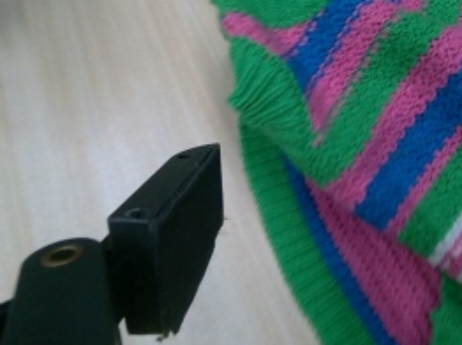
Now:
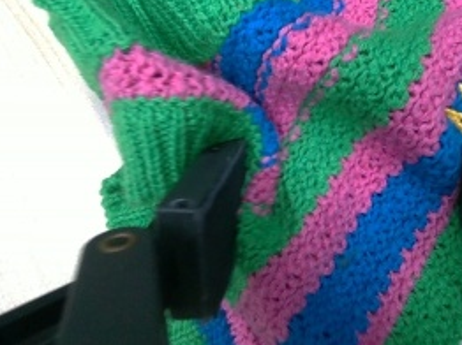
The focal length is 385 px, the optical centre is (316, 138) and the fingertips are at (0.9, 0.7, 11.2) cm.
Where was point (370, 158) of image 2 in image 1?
[413, 91]
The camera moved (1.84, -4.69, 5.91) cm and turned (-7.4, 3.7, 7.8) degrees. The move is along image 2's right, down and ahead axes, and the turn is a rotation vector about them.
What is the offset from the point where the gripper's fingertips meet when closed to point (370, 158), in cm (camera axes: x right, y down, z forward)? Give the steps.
Same point in image 1: (413, 91)
Lens distortion: small
Corrected for the turn = (413, 91) rotated by (7.4, -3.7, -7.8) degrees = (378, 29)
Parallax in y = 29 - 158 = -129 px
Pixels from centre = 29 - 138 = -109 px
Depth = (focal length × move down - pixels from centre × move ahead) / parallax = (385 × (-4.69) - (-109) × 5.91) / (-129) = (-1805.65 - (-644.19)) / (-129) = -1161.46 / (-129) = 9.0 cm
Right of the camera = (x - centre x) × depth / focal length = (370 - 316) × 9.0 / 385 = 1.3 cm
Down from the camera = (y - centre y) × depth / focal length = (158 - 138) × 9.0 / 385 = 0.5 cm
From the fingertips = (right, down, depth) - fingertips = (1.3, 0.5, 9.0) - (0.9, 0.7, 11.2) = (0.4, -0.2, -2.2) cm
Is that point where the fingertips would close? yes
